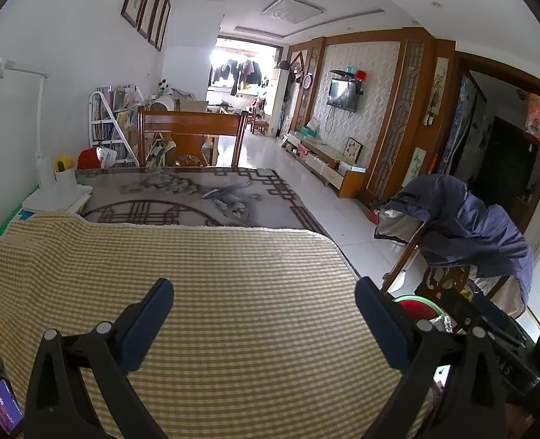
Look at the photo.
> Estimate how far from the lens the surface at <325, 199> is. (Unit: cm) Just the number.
257.5
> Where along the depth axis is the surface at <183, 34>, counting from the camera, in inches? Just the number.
90.5
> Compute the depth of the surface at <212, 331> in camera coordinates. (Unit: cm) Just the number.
27.6
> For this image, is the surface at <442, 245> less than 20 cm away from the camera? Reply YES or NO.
NO
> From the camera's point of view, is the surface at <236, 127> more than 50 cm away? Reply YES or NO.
YES
